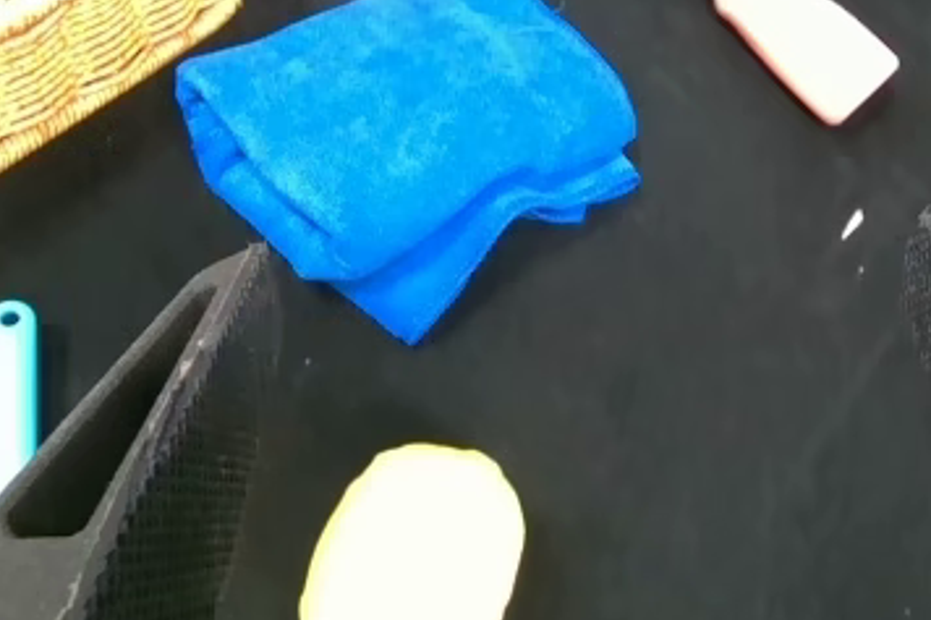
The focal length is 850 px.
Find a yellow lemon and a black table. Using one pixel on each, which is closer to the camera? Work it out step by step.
Yellow lemon: at (409, 576), depth ≈ 23.8 cm
Black table: at (801, 346), depth ≈ 36.0 cm
Compare the depths: 23.8 < 36.0
Answer: yellow lemon
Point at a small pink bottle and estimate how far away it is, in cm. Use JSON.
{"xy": [793, 24], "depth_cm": 41.1}
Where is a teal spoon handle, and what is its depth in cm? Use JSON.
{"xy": [11, 398], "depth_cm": 26.3}
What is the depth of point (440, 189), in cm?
30.2
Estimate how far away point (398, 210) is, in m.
0.294
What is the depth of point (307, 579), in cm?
25.0
